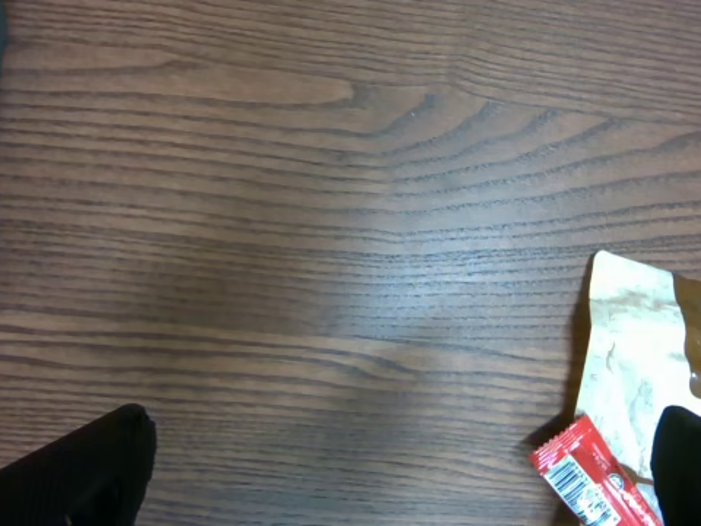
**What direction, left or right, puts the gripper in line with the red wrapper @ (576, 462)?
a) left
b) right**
b

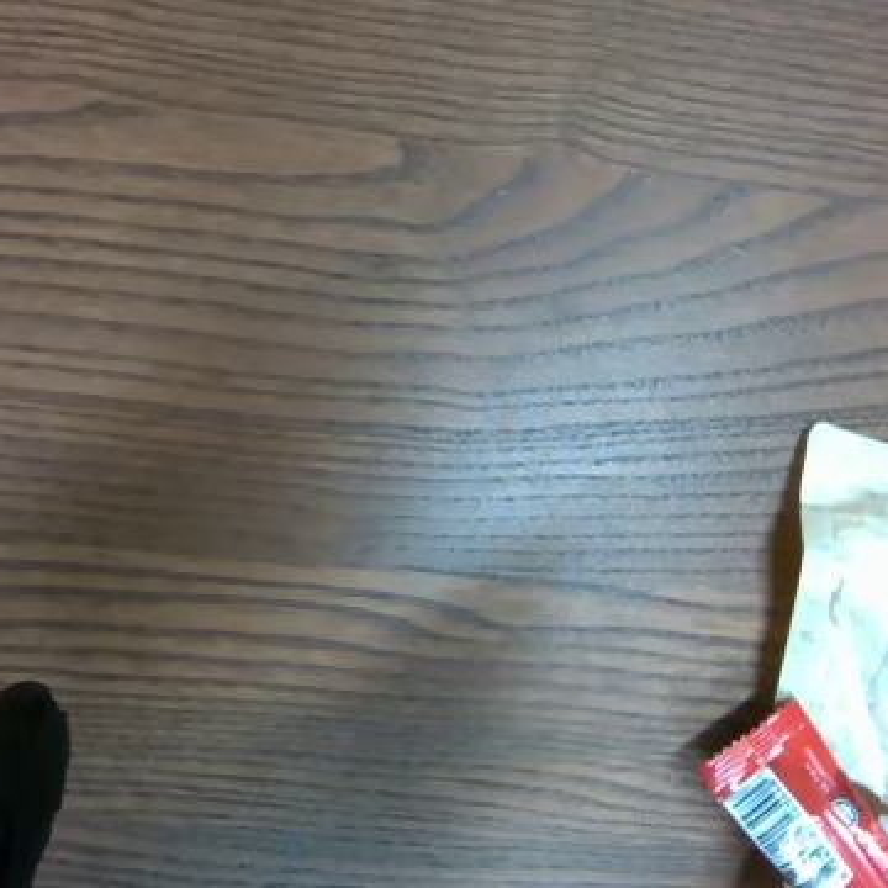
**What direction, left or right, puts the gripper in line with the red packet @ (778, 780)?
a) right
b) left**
a

